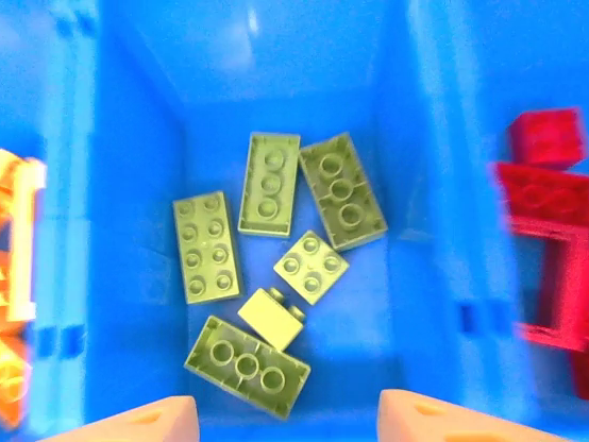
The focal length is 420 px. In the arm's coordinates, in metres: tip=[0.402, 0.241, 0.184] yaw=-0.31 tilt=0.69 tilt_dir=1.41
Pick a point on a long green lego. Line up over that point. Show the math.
Long green lego: at (233, 360)
Where the gripper would land: (319, 378)
Offset right in the picture ≈ -0.047 m
Offset up in the picture ≈ 0.010 m
Picture right, in the arm's axes = (cos(yaw), sin(yaw)) = (cos(-0.31), sin(-0.31)) = (0.952, -0.305)
Picture up, in the arm's axes = (-sin(yaw), cos(yaw)) = (0.305, 0.952)
Move = offset right × picture right + offset up × picture up = -0.047 × (0.952, -0.305) + 0.010 × (0.305, 0.952) = (-0.042, 0.024) m
Target = tip + move = (0.402, 0.241) + (-0.042, 0.024) = (0.360, 0.265) m
Distance to move = √((-0.042)² + 0.024²) = 0.048 m
Lined up before moving (within 0.02 m)? 0.048 ≥ 0.02, so no
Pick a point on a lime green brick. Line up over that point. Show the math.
Lime green brick: at (212, 278)
Where the gripper would land: (319, 378)
Offset right in the picture ≈ -0.059 m
Offset up in the picture ≈ 0.058 m
Picture right, in the arm's axes = (cos(yaw), sin(yaw)) = (cos(-0.31), sin(-0.31)) = (0.952, -0.305)
Picture up, in the arm's axes = (-sin(yaw), cos(yaw)) = (0.305, 0.952)
Move = offset right × picture right + offset up × picture up = -0.059 × (0.952, -0.305) + 0.058 × (0.305, 0.952) = (-0.038, 0.073) m
Target = tip + move = (0.402, 0.241) + (-0.038, 0.073) = (0.364, 0.314) m
Distance to move = √((-0.038)² + 0.073²) = 0.082 m
Lined up before moving (within 0.02 m)? 0.082 ≥ 0.02, so no
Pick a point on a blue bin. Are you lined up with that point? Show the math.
Blue bin: at (140, 100)
Where the gripper would land: (319, 378)
Offset right in the picture ≈ -0.082 m
Offset up in the picture ≈ 0.139 m
Picture right, in the arm's axes = (cos(yaw), sin(yaw)) = (cos(-0.31), sin(-0.31)) = (0.952, -0.305)
Picture up, in the arm's axes = (-sin(yaw), cos(yaw)) = (0.305, 0.952)
Move = offset right × picture right + offset up × picture up = -0.082 × (0.952, -0.305) + 0.139 × (0.305, 0.952) = (-0.036, 0.157) m
Target = tip + move = (0.402, 0.241) + (-0.036, 0.157) = (0.366, 0.398) m
Distance to move = √((-0.036)² + 0.157²) = 0.161 m
Lined up (within 0.02 m)? 0.161 ≥ 0.02, so no
